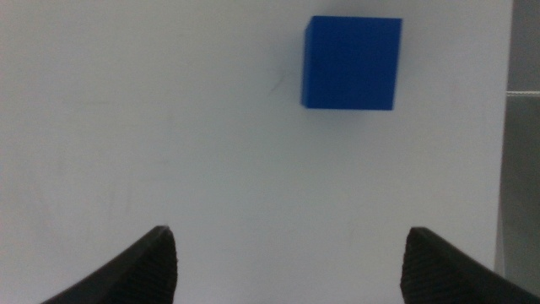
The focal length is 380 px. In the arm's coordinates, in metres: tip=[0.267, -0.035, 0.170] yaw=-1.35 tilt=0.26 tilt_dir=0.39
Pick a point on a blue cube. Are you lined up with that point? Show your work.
Blue cube: pixel (351, 49)
Going straight down, the gripper lands at: (289, 172)
Error right in the picture ≈ 0.033 m
Error up in the picture ≈ 0.079 m
Picture right, in the arm's axes = (cos(yaw), sin(yaw)) = (cos(-1.35), sin(-1.35)) = (0.219, -0.976)
Picture up, in the arm's axes = (-sin(yaw), cos(yaw)) = (0.976, 0.219)
Move = error right · picture right + error up · picture up = 0.033 · (0.219, -0.976) + 0.079 · (0.976, 0.219) = (0.084, -0.015) m
New position = tip + move = (0.267, -0.035) + (0.084, -0.015) = (0.351, -0.050) m
Distance to move = √(0.084² + (-0.015)²) = 0.085 m
Lined up (within 0.02 m)? 0.085 ≥ 0.02, so no
